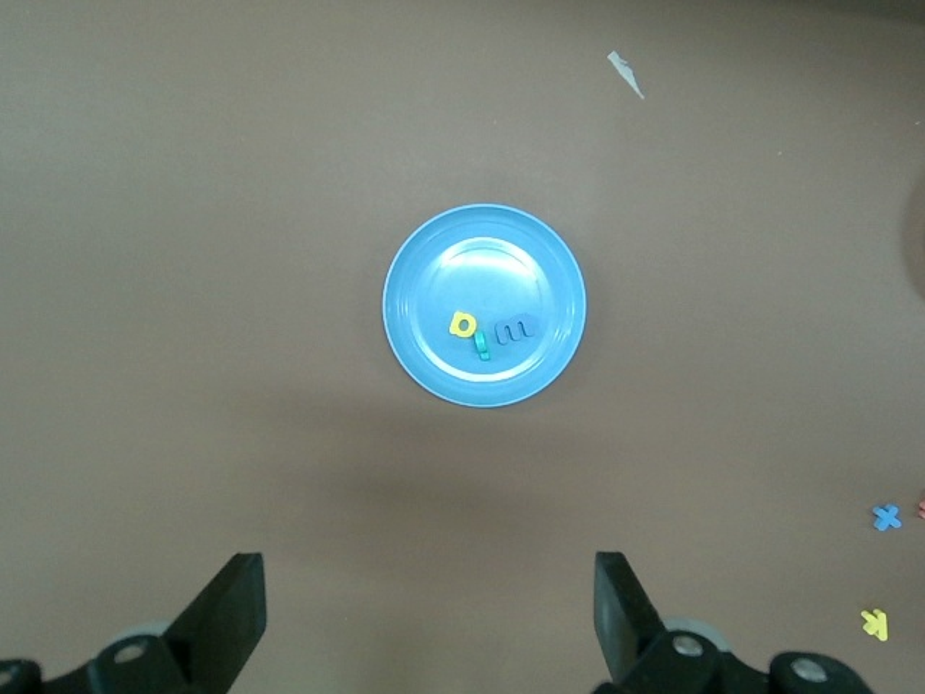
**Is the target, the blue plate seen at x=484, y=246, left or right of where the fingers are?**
Right

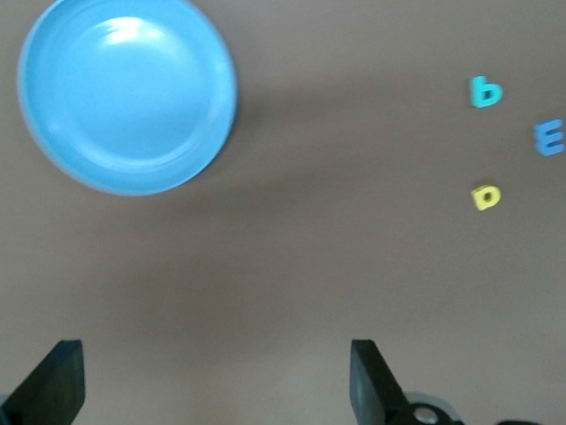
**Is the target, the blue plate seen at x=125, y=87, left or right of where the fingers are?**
Left

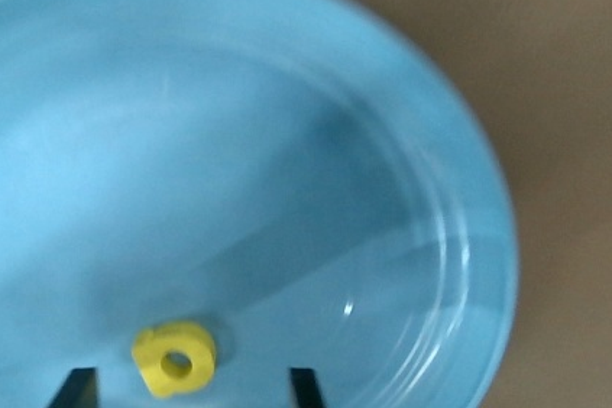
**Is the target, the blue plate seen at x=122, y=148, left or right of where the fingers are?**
Left

